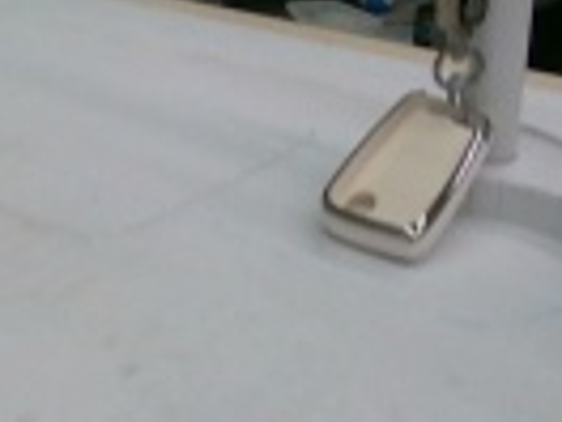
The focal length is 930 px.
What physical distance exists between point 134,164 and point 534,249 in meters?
0.15

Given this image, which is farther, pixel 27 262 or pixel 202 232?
pixel 202 232

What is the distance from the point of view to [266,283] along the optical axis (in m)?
0.29

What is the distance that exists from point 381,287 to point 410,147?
0.07m

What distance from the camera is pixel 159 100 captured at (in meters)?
0.44

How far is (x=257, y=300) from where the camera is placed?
11.10 inches

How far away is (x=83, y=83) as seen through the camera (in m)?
0.46

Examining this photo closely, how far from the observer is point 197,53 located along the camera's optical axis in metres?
0.50

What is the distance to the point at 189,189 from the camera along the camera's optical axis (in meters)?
0.35

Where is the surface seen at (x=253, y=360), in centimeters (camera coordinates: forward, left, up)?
(25.6, 0.8, -4.0)

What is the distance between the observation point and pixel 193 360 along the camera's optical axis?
25.5cm

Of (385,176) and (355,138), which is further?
(355,138)

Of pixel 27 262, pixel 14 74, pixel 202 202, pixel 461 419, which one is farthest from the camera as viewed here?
pixel 14 74

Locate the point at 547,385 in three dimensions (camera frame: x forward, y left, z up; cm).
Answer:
(24.9, -6.6, -4.4)

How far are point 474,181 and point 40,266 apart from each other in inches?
5.89

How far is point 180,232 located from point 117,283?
0.04m

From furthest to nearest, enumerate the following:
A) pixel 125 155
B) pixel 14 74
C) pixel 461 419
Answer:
1. pixel 14 74
2. pixel 125 155
3. pixel 461 419

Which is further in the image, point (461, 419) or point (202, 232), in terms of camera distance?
point (202, 232)

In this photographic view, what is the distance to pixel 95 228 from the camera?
1.050 feet

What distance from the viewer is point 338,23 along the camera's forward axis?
2811mm

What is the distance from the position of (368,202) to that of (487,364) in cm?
7.8

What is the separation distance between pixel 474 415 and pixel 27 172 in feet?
0.66

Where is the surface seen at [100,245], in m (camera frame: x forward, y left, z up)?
(0.310, 0.062, -0.012)
